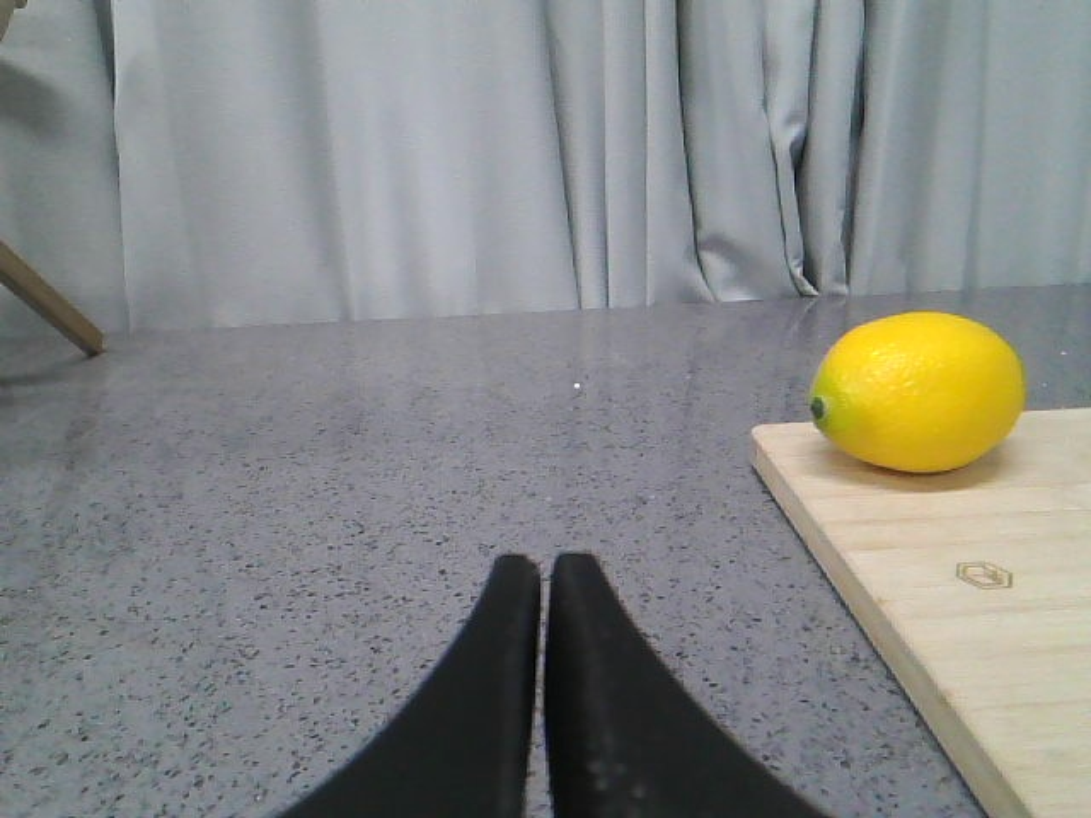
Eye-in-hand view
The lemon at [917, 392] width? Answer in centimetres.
8.0 centimetres.
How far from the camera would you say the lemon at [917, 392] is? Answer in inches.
12.4 inches.
